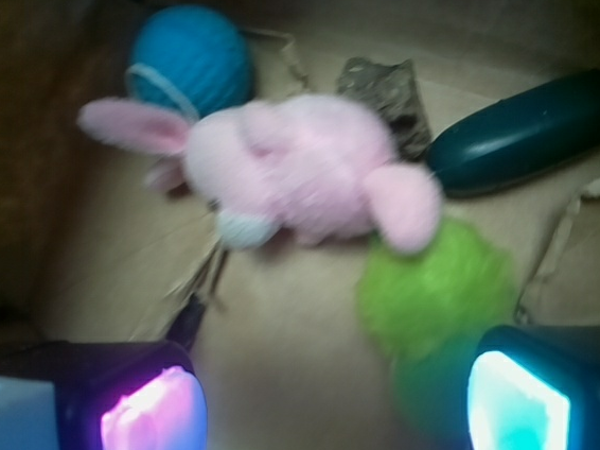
Which side of the pink plush animal, right or left from the camera's view, can a gripper come in from sideways with no risk of bumping the blue ball? Right.
Would a person facing the camera need to reach to their right to get the blue ball? Yes.
